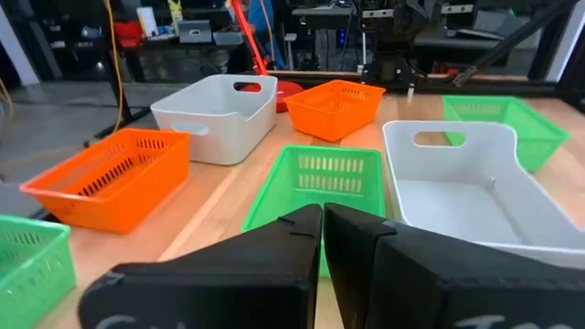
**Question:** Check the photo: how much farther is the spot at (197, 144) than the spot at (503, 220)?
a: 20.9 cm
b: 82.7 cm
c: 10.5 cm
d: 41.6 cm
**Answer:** c

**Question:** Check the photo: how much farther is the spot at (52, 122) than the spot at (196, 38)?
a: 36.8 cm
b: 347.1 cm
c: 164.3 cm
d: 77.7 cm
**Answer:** d

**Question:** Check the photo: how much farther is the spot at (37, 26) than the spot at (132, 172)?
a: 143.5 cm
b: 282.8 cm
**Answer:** b

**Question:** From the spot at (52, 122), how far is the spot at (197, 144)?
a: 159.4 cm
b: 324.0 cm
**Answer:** b

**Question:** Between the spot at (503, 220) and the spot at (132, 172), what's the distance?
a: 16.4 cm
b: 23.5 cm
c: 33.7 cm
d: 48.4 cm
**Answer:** d

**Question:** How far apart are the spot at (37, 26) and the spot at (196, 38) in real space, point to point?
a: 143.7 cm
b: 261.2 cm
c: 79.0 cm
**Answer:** b

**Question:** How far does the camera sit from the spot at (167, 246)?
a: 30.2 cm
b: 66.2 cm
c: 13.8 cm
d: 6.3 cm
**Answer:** a

